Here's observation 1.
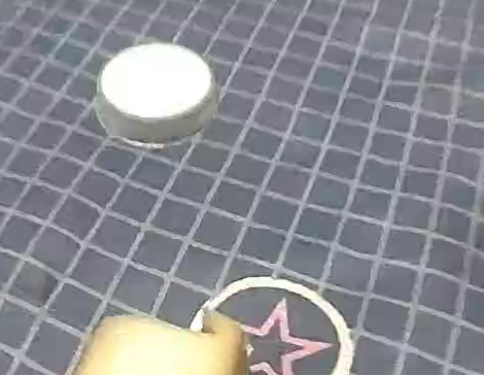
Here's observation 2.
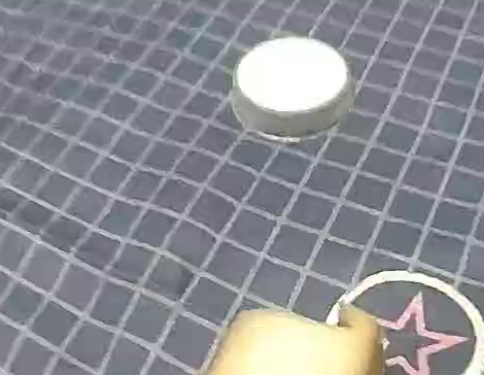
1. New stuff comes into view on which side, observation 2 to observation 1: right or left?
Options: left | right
right
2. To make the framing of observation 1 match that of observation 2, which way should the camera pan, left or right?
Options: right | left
left
